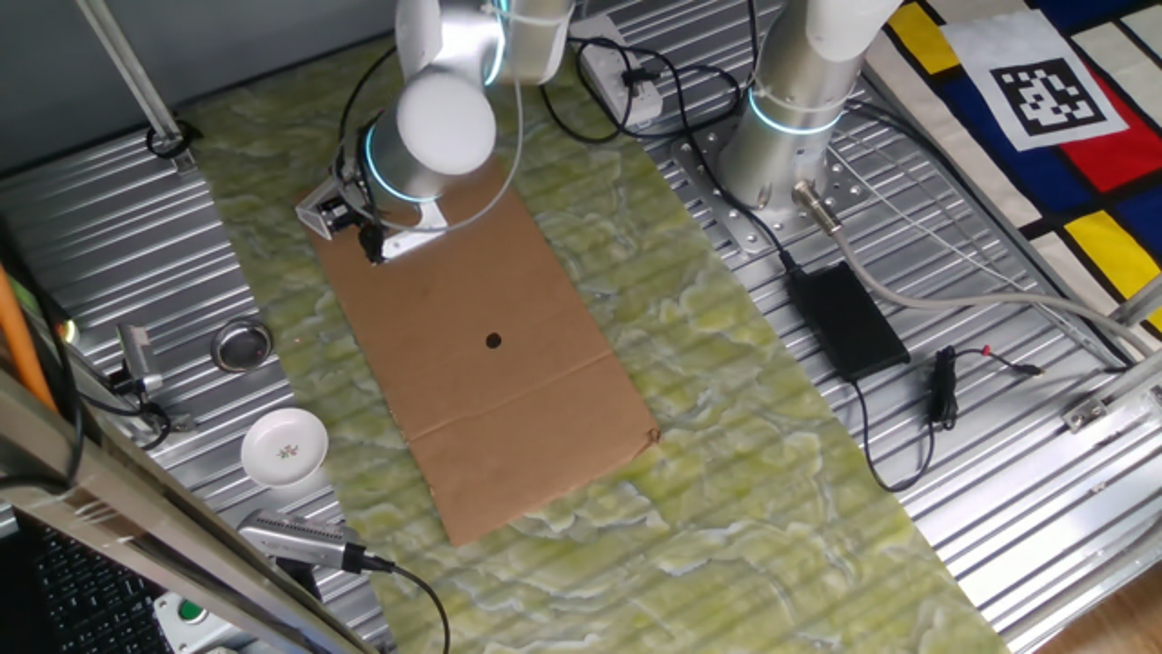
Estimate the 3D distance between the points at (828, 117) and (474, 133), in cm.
52.8
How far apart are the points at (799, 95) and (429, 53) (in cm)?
47.9
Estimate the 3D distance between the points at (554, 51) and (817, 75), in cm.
33.4
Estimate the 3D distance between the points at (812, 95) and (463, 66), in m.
0.475
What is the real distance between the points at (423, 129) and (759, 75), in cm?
51.3
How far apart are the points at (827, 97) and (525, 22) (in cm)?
41.2
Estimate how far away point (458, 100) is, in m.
0.760
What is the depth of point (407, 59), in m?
0.839
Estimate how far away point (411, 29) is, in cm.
82.0
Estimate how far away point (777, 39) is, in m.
1.007
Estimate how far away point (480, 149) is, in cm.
77.2
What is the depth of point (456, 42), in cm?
81.3
